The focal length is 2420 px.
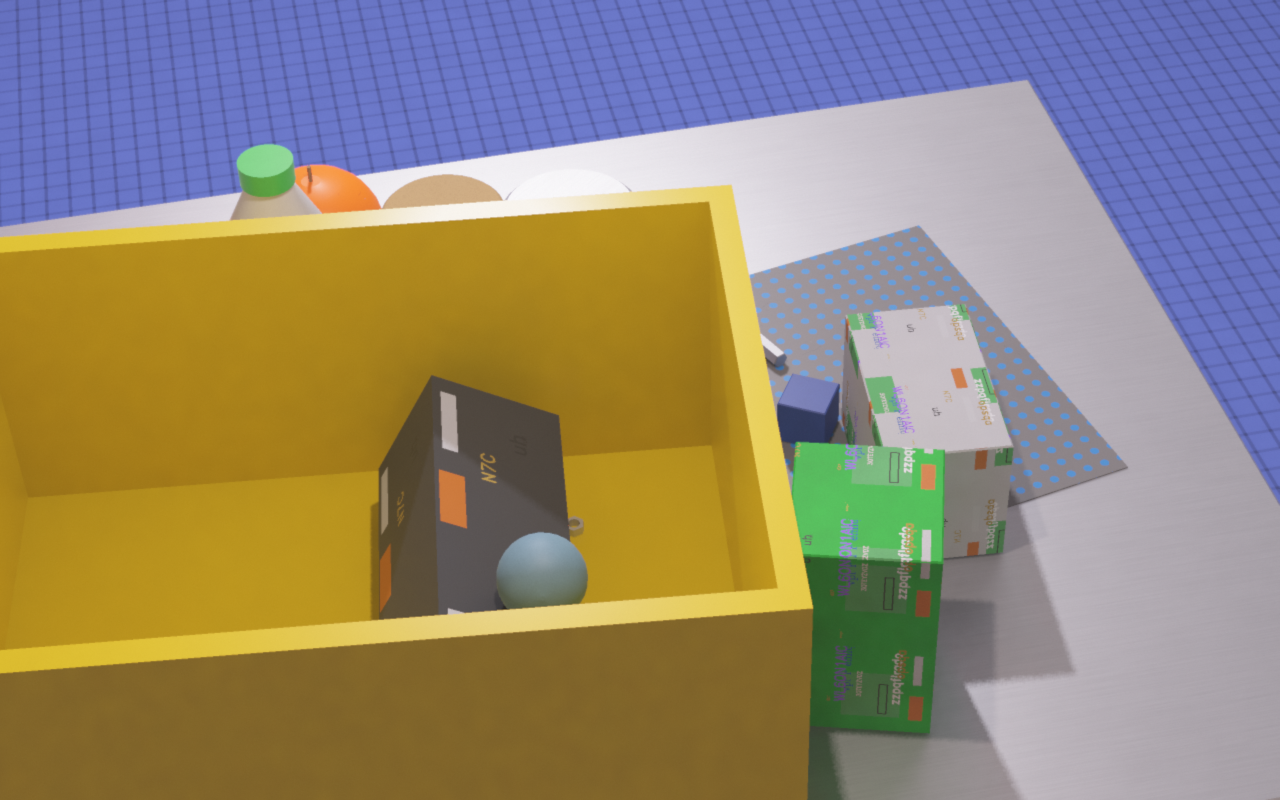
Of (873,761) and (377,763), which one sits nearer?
(377,763)

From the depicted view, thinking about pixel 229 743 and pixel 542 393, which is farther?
pixel 542 393

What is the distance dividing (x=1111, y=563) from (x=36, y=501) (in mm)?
577

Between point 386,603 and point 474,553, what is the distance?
66mm

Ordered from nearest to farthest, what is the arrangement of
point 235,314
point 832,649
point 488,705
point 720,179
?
1. point 488,705
2. point 832,649
3. point 235,314
4. point 720,179

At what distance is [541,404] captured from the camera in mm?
1306

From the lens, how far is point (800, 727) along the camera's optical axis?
106.1 cm

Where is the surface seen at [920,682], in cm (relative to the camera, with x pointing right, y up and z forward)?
(13.4, -13.5, 115.7)

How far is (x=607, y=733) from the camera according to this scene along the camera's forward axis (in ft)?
3.45

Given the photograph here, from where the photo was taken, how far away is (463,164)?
1548mm

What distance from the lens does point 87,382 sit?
1.27m

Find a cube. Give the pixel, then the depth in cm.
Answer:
[808,410], 132.0 cm

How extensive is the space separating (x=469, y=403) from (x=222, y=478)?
0.17 m

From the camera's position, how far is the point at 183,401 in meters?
1.28

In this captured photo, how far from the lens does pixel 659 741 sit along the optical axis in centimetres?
105.9

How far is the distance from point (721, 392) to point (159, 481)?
31.7 cm

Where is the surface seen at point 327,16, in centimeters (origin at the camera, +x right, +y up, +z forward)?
(-38.6, 47.3, 299.0)

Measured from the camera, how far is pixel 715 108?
110.97 inches
